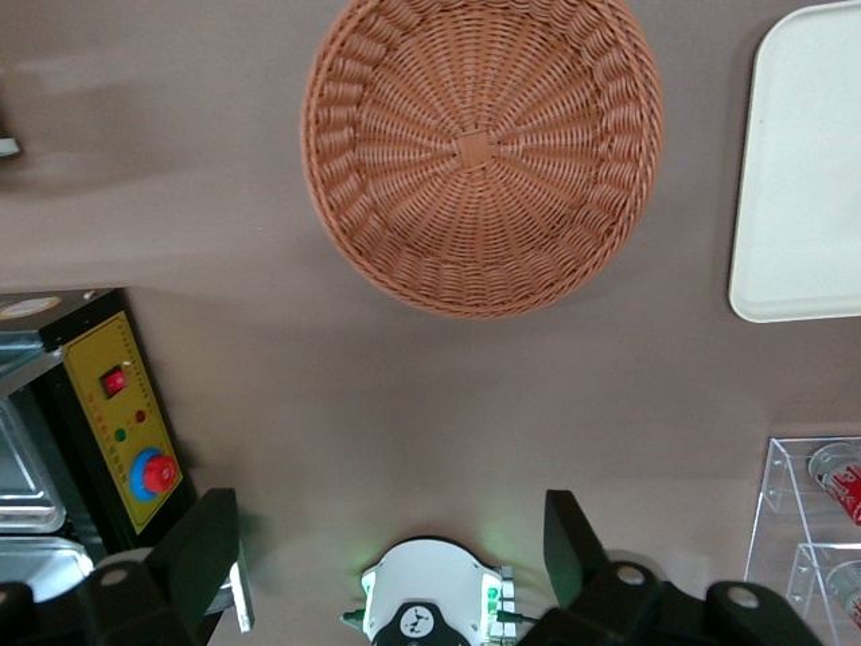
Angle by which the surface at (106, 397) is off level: 89°
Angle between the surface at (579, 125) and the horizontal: 6°
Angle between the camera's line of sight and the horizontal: 66°
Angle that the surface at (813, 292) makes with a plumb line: 90°
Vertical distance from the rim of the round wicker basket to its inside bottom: 47 mm
